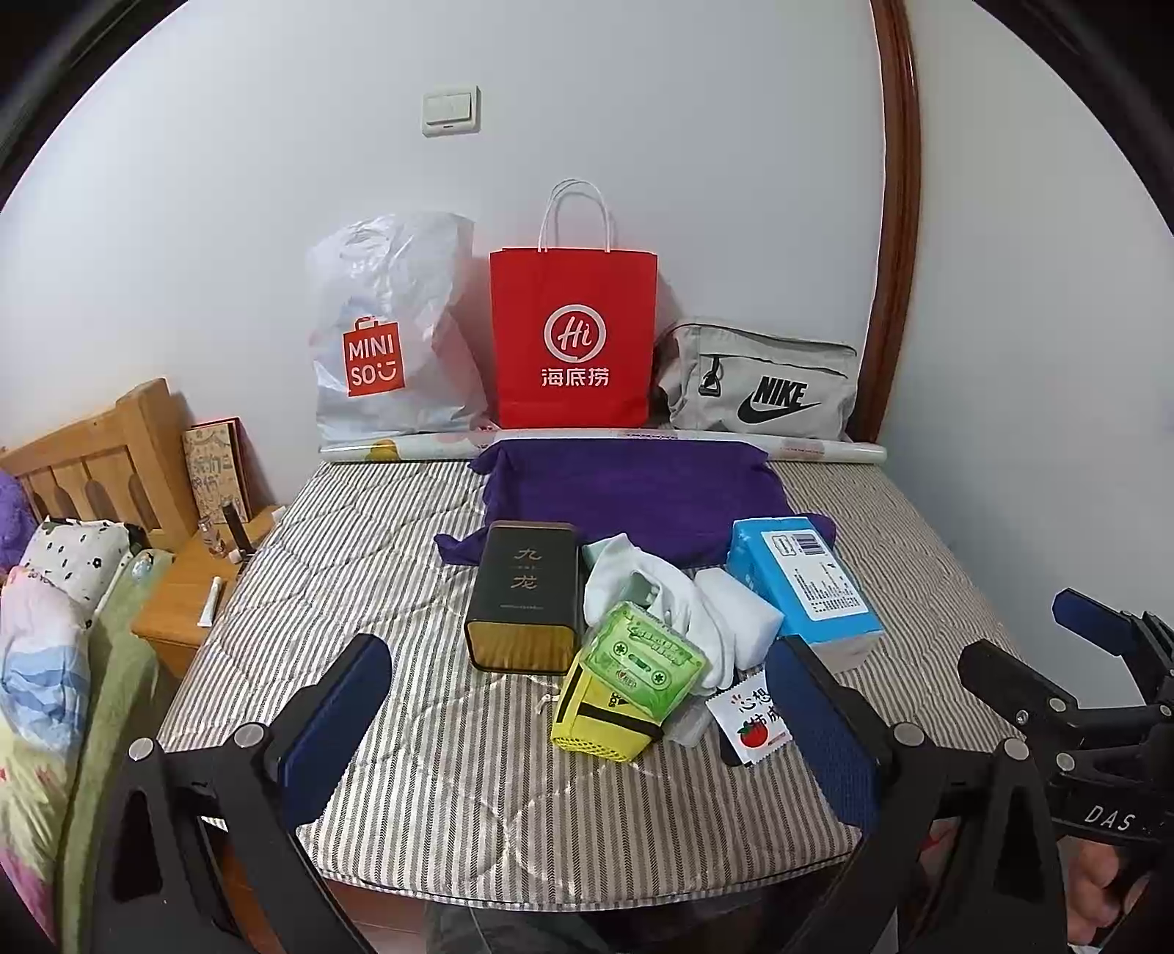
A robot computes the horizontal offset from the yellow pouch to the blue tissue pack at (x=803, y=579) in image pixels, with x increasing rightward. Is that offset positive or negative?
Answer:
positive
Counting items across the picture from one side, which side, left or right, should you count from for the blue tissue pack at (x=803, y=579) to be counted before the yellow pouch?
Answer:
right
